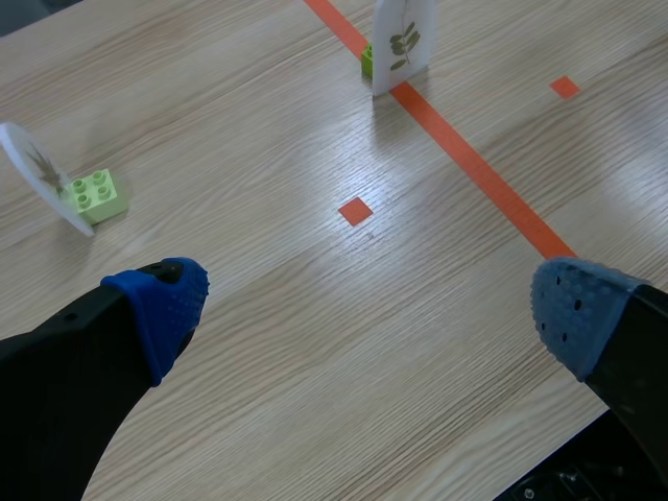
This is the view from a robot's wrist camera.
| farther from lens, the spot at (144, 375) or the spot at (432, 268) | The spot at (432, 268). |
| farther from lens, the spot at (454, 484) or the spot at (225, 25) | The spot at (225, 25). |
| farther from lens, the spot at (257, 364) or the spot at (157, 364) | The spot at (257, 364). |
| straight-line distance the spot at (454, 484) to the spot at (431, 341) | 3.5 inches. |
